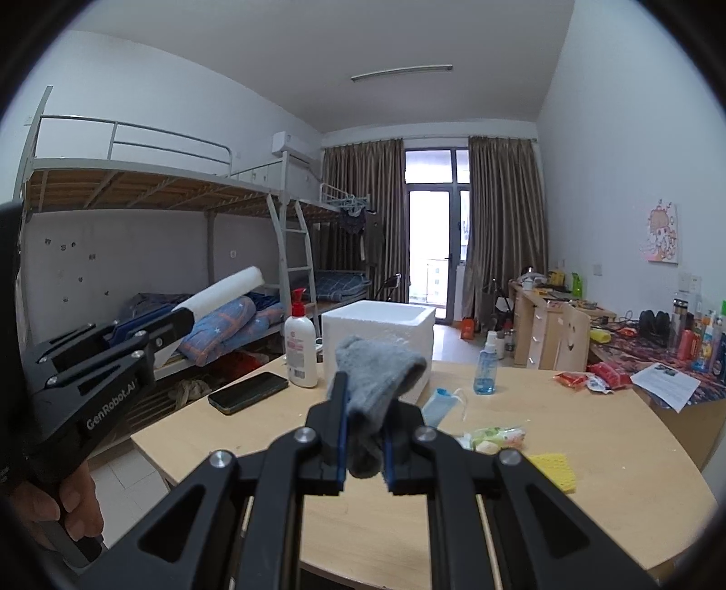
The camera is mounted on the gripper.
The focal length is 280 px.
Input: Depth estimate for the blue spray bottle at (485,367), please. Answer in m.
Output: 0.494 meters
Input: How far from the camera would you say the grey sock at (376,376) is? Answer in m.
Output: 0.098 meters
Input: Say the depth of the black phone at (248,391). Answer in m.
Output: 0.477 meters
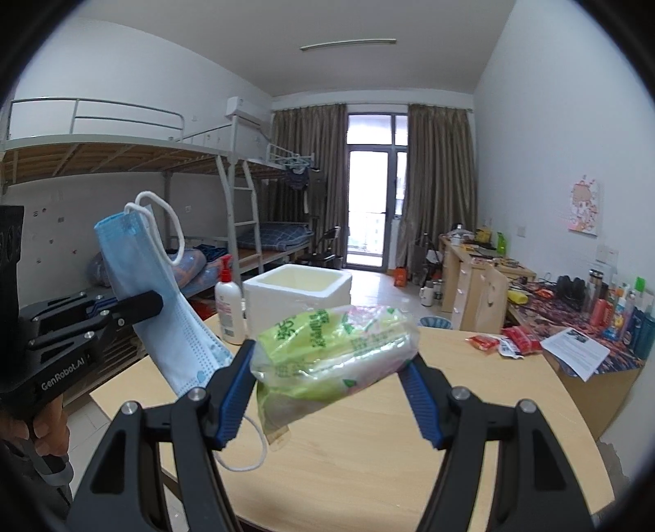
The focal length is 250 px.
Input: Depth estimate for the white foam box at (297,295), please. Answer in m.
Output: 0.406 meters
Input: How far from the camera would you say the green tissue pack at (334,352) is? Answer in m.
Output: 0.100 meters
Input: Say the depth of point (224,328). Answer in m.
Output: 0.512 meters
